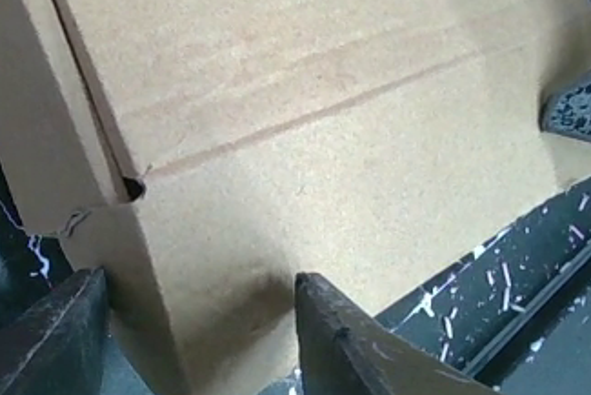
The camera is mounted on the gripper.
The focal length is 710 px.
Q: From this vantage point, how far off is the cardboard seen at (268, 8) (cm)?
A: 15.5 cm
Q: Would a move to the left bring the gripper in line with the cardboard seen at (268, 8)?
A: no
